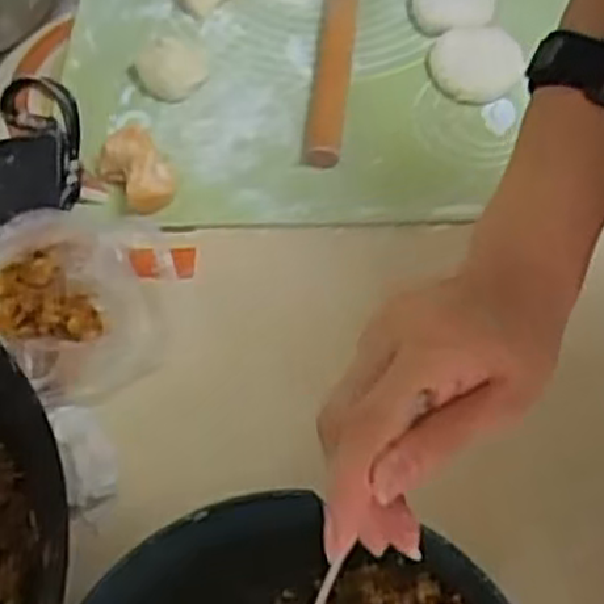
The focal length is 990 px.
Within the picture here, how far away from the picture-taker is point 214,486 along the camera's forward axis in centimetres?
71.9

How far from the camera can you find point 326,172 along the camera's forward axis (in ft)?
2.515

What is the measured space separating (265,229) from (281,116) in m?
0.123

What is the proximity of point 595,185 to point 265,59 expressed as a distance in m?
0.489

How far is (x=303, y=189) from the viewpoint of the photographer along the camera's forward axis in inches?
30.04

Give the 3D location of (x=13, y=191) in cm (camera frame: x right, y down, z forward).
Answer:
(-22.4, -8.7, 77.4)

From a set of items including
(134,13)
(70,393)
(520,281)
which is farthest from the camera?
(134,13)

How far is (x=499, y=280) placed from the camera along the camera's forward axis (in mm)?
406

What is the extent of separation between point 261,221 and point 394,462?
1.364ft

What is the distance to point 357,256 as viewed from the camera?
0.747 metres

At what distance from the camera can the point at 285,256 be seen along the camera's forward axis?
2.435ft

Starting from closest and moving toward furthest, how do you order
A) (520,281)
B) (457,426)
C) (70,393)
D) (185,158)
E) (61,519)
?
(457,426) → (520,281) → (61,519) → (70,393) → (185,158)

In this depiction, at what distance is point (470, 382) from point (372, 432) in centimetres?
4.3

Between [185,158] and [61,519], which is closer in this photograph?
[61,519]

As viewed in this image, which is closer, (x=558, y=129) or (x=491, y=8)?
(x=558, y=129)

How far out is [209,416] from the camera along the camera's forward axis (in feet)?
2.367

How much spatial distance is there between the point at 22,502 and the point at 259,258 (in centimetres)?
24.0

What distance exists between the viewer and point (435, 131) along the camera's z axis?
2.578 ft

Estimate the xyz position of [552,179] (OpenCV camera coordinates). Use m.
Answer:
(0.107, -0.053, 0.419)

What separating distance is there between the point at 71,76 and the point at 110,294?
25.3cm

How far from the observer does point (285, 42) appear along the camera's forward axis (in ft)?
2.804

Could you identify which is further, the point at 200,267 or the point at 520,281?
the point at 200,267

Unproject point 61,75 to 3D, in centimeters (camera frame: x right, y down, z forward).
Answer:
(-21.1, -19.9, 85.6)
